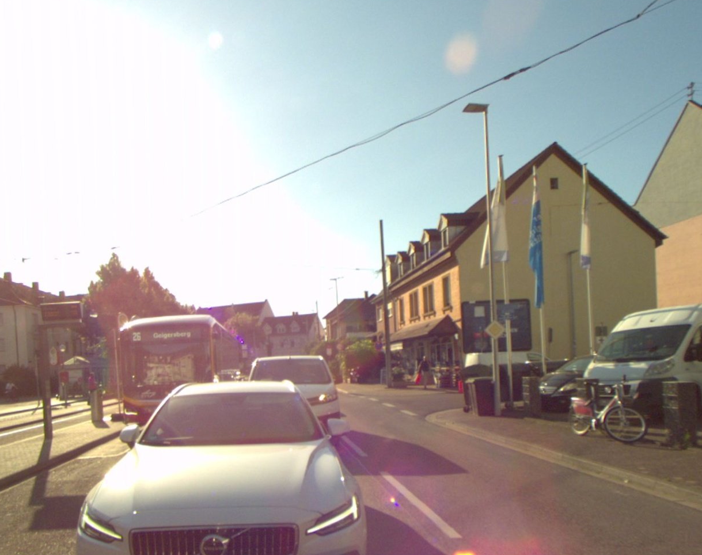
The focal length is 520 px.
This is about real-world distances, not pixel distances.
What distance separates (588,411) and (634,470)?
8.15 ft

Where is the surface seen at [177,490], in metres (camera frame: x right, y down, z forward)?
(-1.14, 1.36, 3.07)

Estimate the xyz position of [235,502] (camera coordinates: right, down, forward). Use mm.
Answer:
(-714, 1354, 2928)

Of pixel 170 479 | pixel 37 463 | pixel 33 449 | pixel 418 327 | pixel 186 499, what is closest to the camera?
pixel 186 499

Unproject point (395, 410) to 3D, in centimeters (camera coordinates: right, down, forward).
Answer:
(148, 485, 1880)

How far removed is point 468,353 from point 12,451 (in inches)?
940

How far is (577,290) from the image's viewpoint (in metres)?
31.5

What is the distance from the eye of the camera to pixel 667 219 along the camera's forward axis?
1649 inches

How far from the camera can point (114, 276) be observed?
181 ft

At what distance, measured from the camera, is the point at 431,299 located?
3573cm

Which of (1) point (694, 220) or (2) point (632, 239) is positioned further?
(1) point (694, 220)

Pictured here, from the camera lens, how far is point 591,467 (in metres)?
7.96

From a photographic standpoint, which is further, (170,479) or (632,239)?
(632,239)

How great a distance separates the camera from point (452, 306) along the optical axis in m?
31.5

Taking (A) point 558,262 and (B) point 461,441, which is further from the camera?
(A) point 558,262

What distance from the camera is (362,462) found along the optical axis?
29.3 feet

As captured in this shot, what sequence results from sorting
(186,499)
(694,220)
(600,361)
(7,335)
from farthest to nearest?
(7,335) → (694,220) → (600,361) → (186,499)

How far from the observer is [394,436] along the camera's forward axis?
485 inches

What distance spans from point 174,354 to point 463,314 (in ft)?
64.6

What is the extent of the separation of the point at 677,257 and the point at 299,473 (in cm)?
4332

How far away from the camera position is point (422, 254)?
3919 cm

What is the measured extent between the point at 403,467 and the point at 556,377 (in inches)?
317

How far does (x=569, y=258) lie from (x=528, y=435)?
872 inches
